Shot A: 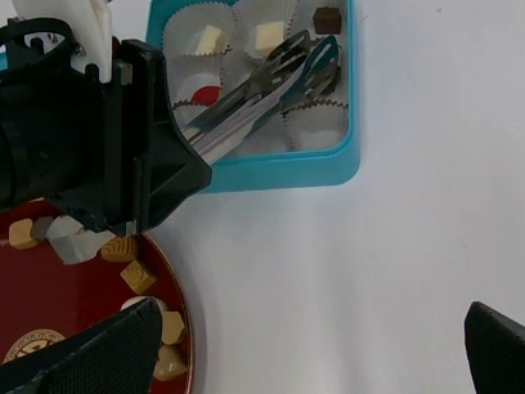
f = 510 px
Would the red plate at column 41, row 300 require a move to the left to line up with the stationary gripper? no
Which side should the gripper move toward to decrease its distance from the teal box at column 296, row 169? left
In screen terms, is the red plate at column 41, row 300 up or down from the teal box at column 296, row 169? down
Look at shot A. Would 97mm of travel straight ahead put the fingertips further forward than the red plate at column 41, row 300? no
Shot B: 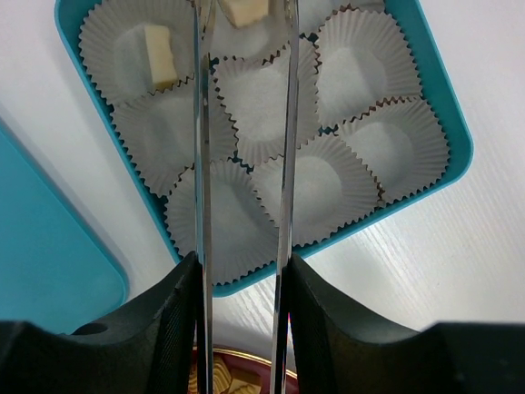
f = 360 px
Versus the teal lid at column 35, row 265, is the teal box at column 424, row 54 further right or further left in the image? right
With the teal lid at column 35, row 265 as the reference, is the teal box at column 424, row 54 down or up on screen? up
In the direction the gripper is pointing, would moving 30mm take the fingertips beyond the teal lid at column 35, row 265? no
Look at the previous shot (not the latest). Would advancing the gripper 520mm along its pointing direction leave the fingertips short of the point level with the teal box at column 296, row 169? no
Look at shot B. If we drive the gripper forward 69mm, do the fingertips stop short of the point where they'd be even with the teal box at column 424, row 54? yes
